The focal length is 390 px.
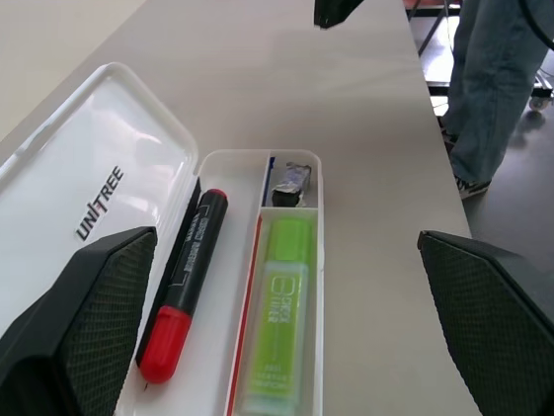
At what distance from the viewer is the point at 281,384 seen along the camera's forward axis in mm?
194

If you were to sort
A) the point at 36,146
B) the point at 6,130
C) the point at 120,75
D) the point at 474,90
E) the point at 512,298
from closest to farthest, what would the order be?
1. the point at 512,298
2. the point at 36,146
3. the point at 120,75
4. the point at 6,130
5. the point at 474,90

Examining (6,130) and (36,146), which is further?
(6,130)

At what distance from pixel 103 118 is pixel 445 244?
0.194 metres

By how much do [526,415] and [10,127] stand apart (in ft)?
1.582

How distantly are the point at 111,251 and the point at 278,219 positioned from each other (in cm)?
20.0

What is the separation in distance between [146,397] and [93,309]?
0.156 metres

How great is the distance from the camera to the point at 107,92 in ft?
0.724

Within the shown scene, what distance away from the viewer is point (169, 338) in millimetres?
205

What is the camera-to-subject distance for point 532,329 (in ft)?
0.205

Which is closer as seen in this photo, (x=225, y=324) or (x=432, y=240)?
(x=432, y=240)

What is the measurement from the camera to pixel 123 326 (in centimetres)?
7.7

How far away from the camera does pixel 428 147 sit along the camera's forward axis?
1.093 feet

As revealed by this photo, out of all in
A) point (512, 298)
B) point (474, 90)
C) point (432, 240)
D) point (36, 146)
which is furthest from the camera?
point (474, 90)

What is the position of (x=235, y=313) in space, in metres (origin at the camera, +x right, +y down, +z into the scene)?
(-0.024, 0.062, 0.226)

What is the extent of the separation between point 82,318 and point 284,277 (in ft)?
0.605

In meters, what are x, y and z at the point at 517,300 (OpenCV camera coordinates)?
(0.040, 0.016, 0.066)

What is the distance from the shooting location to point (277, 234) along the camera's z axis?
263mm

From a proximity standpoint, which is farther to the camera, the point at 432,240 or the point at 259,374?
the point at 259,374

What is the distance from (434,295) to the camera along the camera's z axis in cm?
9.9

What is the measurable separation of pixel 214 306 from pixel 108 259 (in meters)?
0.165

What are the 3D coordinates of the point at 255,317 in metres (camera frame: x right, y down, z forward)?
(-0.013, 0.063, 0.223)

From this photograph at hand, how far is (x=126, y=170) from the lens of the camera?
225 millimetres
